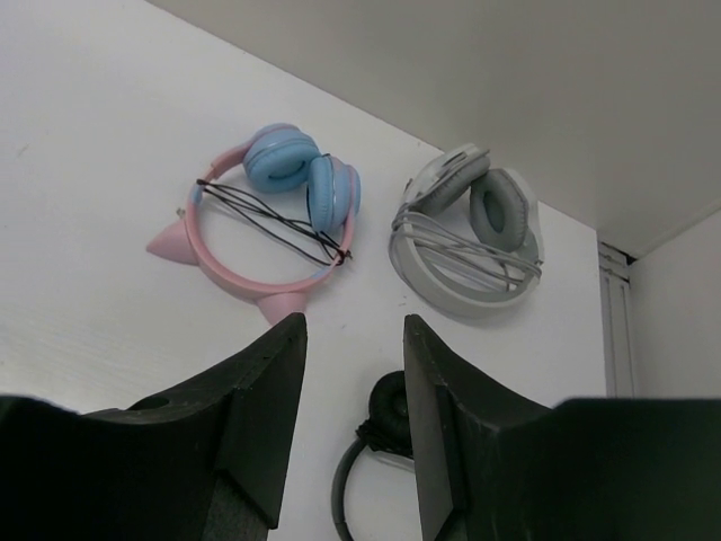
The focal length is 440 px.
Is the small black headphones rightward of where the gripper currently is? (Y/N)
Y
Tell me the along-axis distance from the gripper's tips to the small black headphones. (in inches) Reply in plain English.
2.4 in forward.
